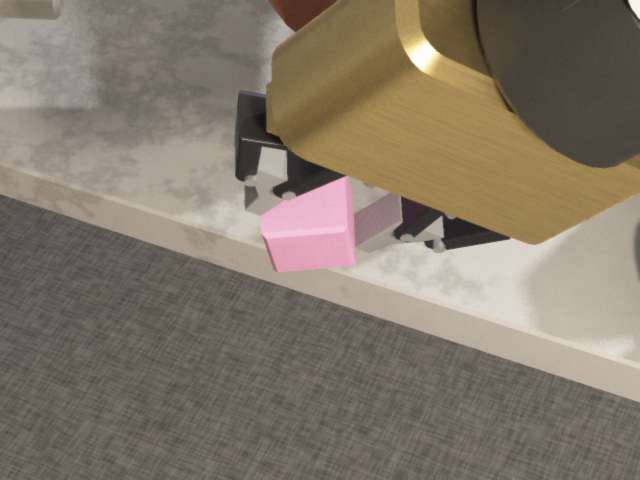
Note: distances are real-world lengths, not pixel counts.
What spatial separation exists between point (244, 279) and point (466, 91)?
1.711m

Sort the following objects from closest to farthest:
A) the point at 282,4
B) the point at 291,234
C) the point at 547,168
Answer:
the point at 547,168 < the point at 291,234 < the point at 282,4

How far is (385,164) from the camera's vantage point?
1.463 feet

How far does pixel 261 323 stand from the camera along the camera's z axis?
2056 mm

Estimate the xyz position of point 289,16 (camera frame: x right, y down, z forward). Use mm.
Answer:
(-17, -123, 839)

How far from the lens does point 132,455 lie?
1901 mm

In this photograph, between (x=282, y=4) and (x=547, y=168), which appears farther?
(x=282, y=4)

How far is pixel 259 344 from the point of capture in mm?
2029

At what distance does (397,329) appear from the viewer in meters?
2.044

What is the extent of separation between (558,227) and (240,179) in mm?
103

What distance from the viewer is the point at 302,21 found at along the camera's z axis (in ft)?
2.774

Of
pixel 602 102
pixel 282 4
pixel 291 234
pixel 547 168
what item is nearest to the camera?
pixel 602 102

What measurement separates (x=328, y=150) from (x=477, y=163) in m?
0.045

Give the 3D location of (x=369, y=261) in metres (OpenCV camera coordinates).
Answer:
(0.028, 0.012, 0.858)

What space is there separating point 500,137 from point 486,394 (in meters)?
1.553

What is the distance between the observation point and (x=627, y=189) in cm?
46.5

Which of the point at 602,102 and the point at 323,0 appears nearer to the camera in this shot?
the point at 602,102

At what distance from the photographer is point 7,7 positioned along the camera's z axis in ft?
2.769

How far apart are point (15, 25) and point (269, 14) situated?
17.1 cm

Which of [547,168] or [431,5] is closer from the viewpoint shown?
[431,5]

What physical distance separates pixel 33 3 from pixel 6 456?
1158 mm

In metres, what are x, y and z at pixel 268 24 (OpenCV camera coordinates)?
(-0.034, -0.144, 1.017)

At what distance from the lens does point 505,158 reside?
0.445 meters
